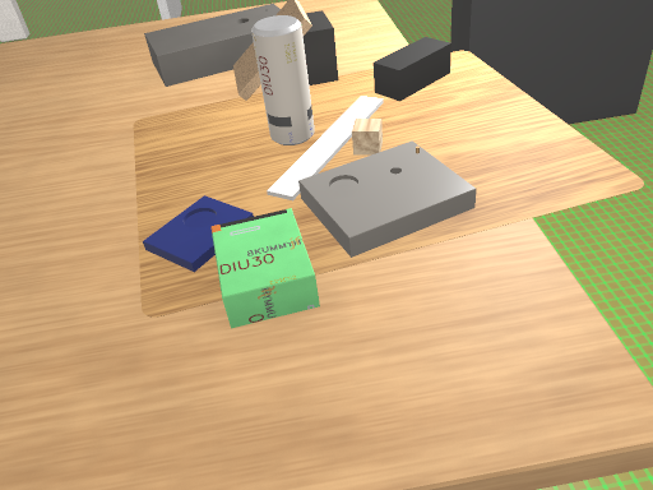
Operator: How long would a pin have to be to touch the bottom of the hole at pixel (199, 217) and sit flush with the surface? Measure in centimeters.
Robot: 0.4 cm
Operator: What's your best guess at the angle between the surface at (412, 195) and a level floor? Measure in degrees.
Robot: 0°
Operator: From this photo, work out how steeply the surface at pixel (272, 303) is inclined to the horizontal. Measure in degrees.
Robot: 90°
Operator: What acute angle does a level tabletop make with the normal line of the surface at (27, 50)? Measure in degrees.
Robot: 90°
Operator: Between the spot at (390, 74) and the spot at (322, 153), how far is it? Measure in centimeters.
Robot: 16.0 cm
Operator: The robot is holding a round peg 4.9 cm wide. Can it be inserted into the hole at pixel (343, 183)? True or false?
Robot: False
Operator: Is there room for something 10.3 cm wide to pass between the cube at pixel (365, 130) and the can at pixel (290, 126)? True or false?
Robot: False
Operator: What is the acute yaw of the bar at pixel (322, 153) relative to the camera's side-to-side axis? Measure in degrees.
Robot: 62°
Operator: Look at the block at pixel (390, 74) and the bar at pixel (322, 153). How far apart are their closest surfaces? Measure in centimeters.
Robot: 1.4 cm
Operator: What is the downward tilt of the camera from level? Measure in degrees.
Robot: 39°
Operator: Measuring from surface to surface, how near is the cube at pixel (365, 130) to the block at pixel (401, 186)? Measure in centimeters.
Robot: 2.7 cm
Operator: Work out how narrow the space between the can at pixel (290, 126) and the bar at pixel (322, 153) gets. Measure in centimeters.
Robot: 1.1 cm
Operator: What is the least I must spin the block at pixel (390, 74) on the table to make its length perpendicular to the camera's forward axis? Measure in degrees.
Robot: 44°
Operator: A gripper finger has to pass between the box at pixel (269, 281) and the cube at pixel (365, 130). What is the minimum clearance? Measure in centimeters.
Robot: 15.2 cm
